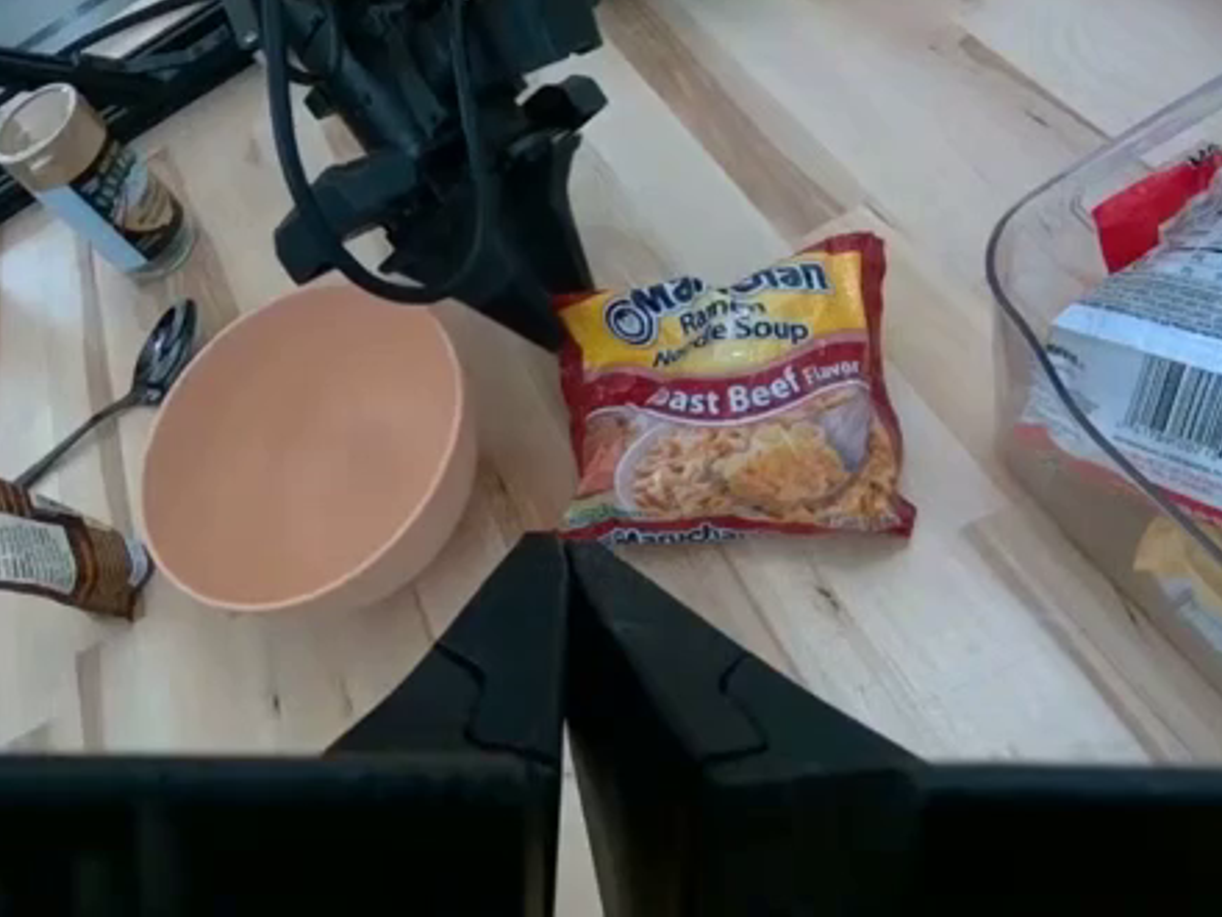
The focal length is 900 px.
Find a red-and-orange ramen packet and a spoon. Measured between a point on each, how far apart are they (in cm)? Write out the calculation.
Red-and-orange ramen packet: pixel (737, 429), depth: about 32.5 cm
Spoon: pixel (176, 334), depth: about 49.8 cm
Gap across the image: about 26.5 cm
Depth gap = 49.8 - 32.5 = 17.3 cm
Total distance = sqrt(gap across the image^2 + depth gap^2) = sqrt(26.5^2 + 17.3^2) = 31.6 cm
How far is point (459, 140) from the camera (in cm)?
34.0
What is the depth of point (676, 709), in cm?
6.4
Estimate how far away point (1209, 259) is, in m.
0.244
